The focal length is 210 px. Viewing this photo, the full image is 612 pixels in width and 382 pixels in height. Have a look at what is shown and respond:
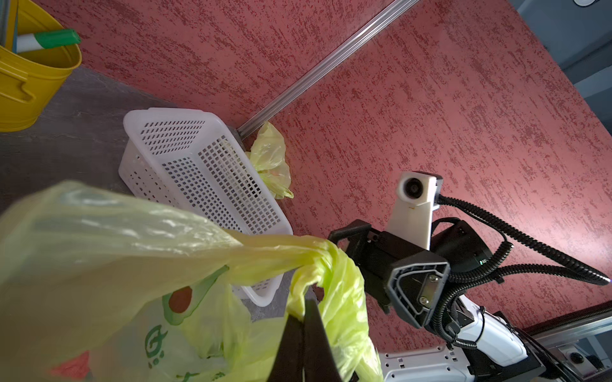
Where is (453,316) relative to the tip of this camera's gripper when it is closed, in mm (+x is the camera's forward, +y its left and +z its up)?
(181, -193, -103)

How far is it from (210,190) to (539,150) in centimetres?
92.0

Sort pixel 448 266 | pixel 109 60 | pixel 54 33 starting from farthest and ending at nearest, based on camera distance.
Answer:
pixel 109 60 → pixel 54 33 → pixel 448 266

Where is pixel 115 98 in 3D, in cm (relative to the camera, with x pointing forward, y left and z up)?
(41.9, 36.7, 16.7)

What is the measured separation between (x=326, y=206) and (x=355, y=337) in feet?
2.325

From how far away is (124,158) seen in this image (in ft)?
1.074

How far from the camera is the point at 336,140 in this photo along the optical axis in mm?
798

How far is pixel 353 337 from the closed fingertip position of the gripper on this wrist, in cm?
3.3

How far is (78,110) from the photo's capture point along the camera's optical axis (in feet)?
1.137

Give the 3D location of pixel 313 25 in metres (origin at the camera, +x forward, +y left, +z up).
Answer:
(0.605, -0.028, 0.433)

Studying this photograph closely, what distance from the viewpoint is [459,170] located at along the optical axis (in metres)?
0.682

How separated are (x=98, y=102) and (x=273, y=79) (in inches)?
18.86

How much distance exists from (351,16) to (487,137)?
21.34 inches

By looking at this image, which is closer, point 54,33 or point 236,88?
point 54,33

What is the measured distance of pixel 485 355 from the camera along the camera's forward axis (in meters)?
0.349

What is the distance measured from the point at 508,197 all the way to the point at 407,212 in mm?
636

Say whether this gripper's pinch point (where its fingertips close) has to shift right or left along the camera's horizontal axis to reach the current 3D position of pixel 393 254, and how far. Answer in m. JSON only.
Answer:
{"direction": "right", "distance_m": 0.098}

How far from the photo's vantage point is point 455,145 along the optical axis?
0.684 meters

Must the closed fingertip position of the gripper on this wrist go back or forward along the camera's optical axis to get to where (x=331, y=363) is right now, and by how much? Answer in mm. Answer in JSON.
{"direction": "back", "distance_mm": 33}

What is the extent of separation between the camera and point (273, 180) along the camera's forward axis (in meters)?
0.675

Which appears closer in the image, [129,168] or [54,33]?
[54,33]

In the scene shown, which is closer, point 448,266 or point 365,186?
point 448,266

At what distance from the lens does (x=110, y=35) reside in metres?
0.387

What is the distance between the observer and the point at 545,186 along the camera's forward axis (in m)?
0.617

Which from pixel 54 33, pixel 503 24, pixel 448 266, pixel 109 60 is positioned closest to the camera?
pixel 448 266

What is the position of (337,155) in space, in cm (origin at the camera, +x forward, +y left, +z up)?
(79.8, -12.4, 11.8)

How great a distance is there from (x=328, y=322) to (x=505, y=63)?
2.951 ft
